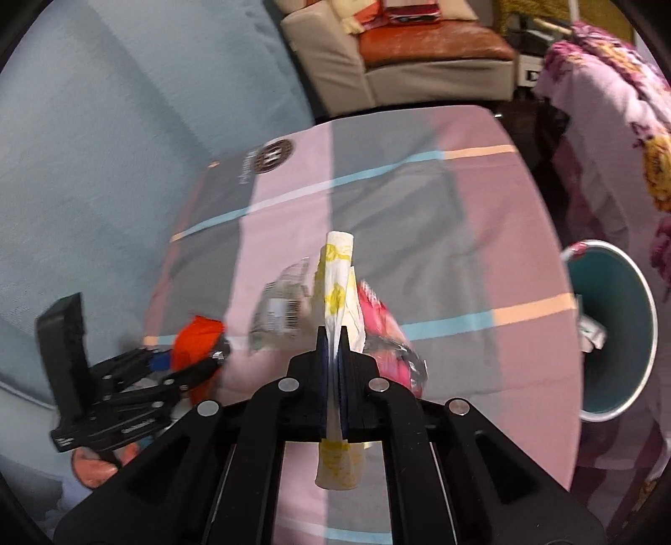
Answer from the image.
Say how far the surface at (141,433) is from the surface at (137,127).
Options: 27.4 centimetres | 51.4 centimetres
51.4 centimetres

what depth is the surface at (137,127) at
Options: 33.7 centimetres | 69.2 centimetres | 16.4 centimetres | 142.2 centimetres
33.7 centimetres

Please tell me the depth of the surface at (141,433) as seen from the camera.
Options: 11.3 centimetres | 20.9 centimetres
11.3 centimetres

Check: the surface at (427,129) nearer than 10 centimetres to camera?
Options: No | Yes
No

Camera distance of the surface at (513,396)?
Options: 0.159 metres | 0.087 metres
0.159 metres

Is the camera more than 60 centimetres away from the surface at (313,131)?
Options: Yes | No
No

